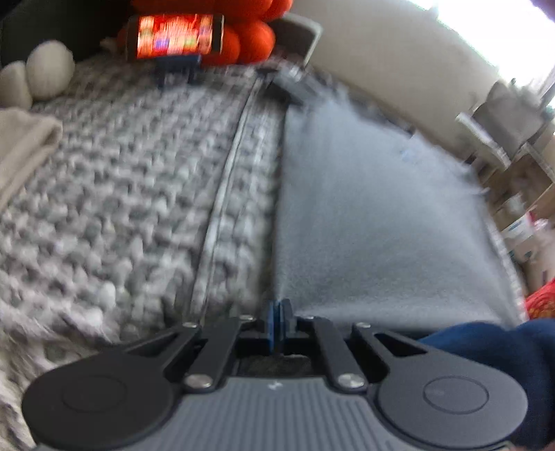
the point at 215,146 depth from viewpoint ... 0.299 m
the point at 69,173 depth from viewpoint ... 0.216 m
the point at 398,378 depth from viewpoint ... 0.062 m
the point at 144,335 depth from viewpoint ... 0.159 m
